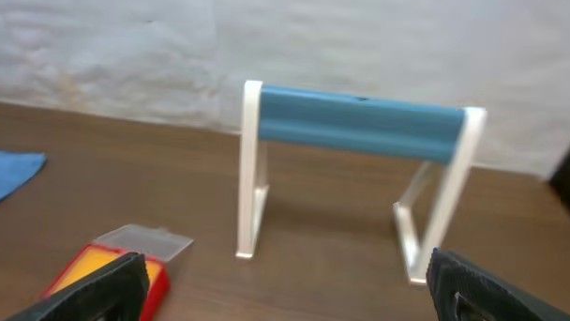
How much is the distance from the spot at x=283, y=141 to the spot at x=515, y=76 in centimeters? 52.6
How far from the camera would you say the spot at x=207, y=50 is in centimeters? 66.3
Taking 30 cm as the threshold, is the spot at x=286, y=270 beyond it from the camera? Yes
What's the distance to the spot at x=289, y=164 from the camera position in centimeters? 69.8
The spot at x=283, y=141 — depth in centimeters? 41.5
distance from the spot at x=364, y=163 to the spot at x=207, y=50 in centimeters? 43.1
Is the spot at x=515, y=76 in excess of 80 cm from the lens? No
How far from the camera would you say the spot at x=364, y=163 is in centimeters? 71.6
